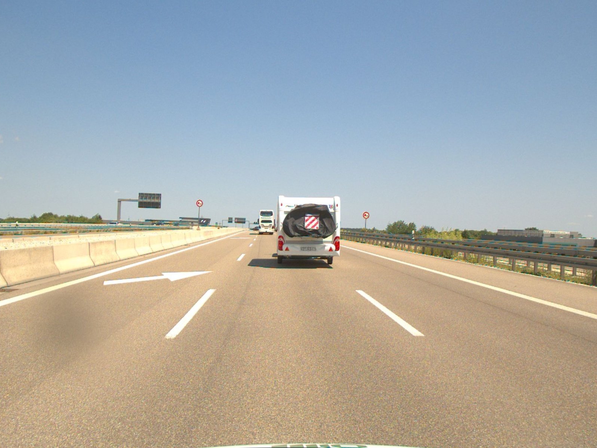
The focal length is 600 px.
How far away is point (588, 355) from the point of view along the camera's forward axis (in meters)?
7.45

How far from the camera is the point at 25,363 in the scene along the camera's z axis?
21.7ft

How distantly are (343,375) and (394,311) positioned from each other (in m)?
4.81

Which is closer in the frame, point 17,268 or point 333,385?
point 333,385

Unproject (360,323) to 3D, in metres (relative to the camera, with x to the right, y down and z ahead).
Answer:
(0.98, 1.51, 9.55)

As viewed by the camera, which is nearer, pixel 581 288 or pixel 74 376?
pixel 74 376

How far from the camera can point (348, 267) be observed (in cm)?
2200

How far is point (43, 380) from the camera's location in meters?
5.71

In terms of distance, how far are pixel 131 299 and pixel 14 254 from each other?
4577 millimetres

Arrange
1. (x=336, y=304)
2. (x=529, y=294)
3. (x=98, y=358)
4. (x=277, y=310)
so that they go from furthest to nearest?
(x=529, y=294) > (x=336, y=304) > (x=277, y=310) > (x=98, y=358)

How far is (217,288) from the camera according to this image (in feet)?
47.4

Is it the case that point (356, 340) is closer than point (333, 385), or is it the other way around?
point (333, 385)

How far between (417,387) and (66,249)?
15.1 metres

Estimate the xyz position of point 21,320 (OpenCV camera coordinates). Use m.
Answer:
(-4.27, 1.42, 9.21)

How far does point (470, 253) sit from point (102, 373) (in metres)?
25.4

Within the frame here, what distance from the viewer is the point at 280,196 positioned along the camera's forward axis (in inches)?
817

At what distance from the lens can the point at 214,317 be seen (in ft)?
32.3

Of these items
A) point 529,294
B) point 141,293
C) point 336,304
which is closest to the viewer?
point 336,304

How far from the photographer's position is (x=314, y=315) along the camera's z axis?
1026 cm

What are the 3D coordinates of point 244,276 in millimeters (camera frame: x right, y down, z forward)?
(-1603, 1489, 17850)

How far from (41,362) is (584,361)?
617 cm

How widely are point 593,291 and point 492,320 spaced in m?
6.63

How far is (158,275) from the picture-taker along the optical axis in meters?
17.7
